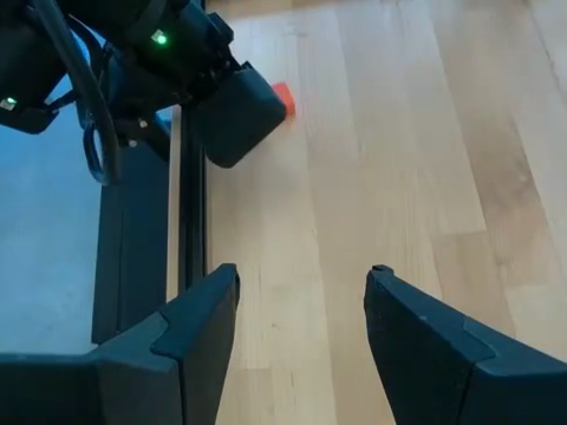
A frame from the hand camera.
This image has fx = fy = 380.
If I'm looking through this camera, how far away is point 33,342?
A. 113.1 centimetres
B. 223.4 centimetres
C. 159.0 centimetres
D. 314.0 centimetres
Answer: A.
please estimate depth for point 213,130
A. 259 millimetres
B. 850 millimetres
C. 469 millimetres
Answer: A.
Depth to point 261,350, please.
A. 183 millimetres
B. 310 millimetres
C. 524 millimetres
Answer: B.
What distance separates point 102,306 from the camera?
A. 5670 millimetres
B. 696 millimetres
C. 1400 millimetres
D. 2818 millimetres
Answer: B.
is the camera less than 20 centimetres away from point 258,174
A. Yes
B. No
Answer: B.
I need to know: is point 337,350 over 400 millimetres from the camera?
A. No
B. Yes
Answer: A.
